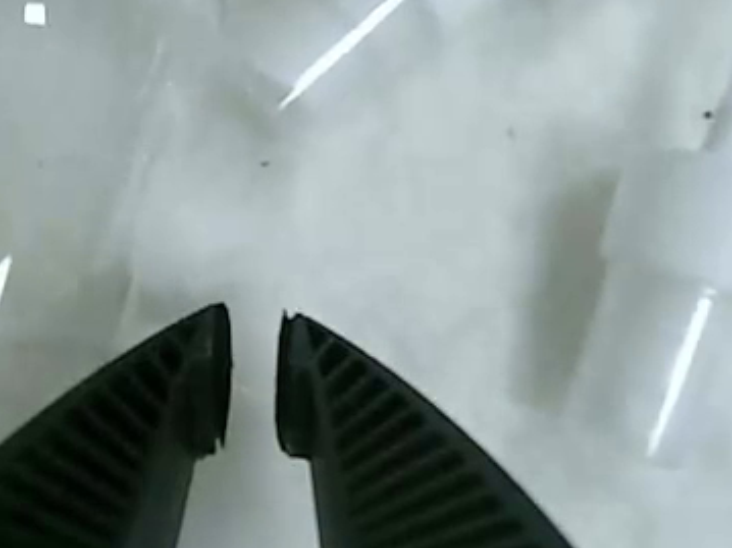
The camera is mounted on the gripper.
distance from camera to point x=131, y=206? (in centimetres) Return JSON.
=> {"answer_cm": 13.8}
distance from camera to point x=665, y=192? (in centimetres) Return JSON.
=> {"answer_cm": 13.3}
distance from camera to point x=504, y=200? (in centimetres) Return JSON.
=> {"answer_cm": 14.6}
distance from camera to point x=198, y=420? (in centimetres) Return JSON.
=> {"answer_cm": 11.8}
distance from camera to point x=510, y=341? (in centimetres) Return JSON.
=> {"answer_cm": 14.6}
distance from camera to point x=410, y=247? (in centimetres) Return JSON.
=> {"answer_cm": 14.4}
